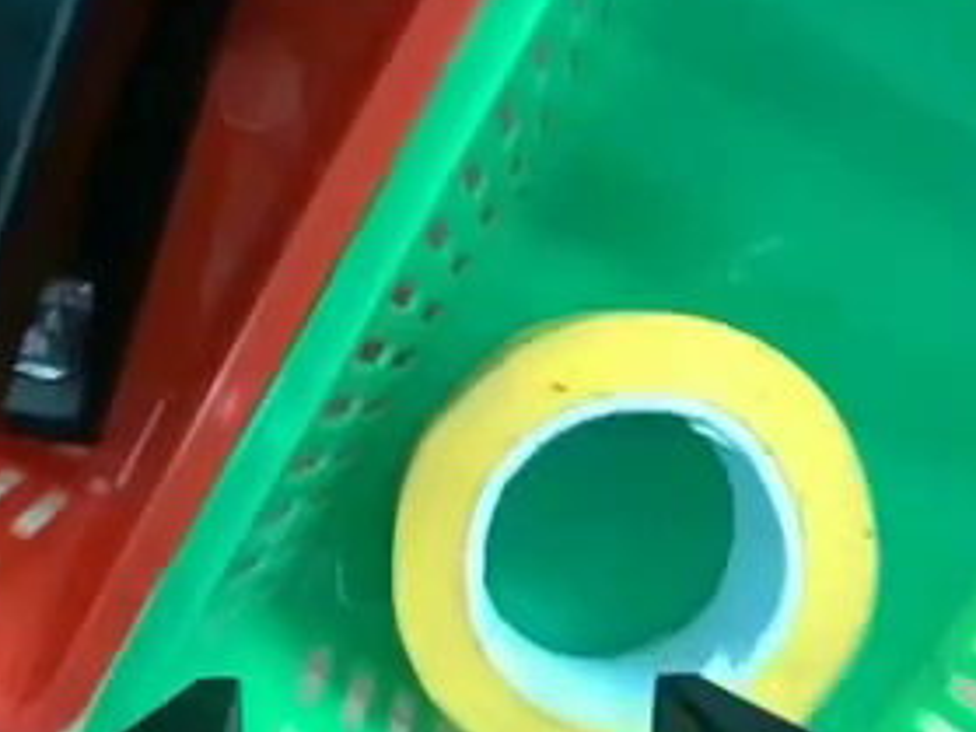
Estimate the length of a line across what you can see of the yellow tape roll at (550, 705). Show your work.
Physical size ≈ 5.9 cm
Edge pixels: (407, 651), (849, 439)
Apparent size = √((849 − 407)² + (651 − 439)²) = 490 px
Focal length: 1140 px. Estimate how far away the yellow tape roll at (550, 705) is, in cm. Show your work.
Depth = focal length × physical size / apparent size = 1140 × 5.9 / 490 = 13.7 cm
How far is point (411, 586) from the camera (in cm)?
14.0
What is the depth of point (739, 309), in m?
0.160
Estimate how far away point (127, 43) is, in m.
0.123
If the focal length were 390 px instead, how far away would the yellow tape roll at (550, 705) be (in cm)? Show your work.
Depth = focal length × physical size / apparent size = 390 × 5.9 / 490 = 4.7 cm
